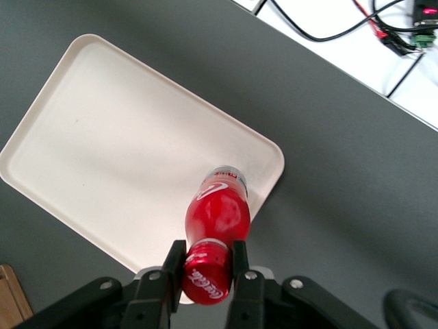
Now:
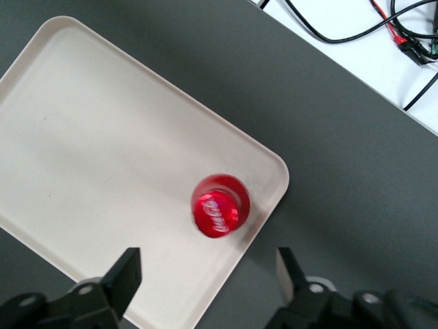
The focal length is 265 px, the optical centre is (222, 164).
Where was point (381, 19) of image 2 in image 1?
[364, 17]
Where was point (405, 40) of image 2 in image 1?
[386, 34]
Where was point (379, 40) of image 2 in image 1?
[362, 35]
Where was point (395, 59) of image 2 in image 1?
[378, 51]
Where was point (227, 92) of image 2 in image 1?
[228, 90]
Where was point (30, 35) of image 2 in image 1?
[62, 52]
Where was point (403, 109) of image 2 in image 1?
[386, 97]
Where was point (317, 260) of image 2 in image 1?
[311, 232]
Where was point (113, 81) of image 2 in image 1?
[131, 86]
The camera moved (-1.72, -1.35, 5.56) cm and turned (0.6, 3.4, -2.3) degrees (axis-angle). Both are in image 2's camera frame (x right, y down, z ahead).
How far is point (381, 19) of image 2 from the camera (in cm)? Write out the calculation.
Match in image 1: (364, 17)
Lens distortion: small
Corrected for the turn = (364, 17) rotated by (-0.6, -3.4, 2.3) degrees = (349, 30)
Disparity in x = 349 − 381 = -32 px
Pixels from centre = 349 − 222 = 127 px
Depth = (focal length × move right − pixels from centre × move ahead) ÷ disparity = (265 × (-1.72) − 127 × 5.56) ÷ (-32) = (-455.8 − 706.12) ÷ (-32) = -1161.92 ÷ (-32) = 36.3 cm
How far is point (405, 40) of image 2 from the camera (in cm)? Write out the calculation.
Match in image 1: (386, 34)
Lens distortion: small
Corrected for the turn = (386, 34) rotated by (-0.6, -3.4, 2.3) degrees = (369, 48)
Disparity in x = 369 − 405 = -36 px
Pixels from centre = 369 − 222 = 147 px
Depth = (focal length × move right − pixels from centre × move ahead) ÷ disparity = (265 × (-1.72) − 147 × 5.56) ÷ (-36) = (-455.8 − 817.32) ÷ (-36) = -1273.12 ÷ (-36) = 35.4 cm
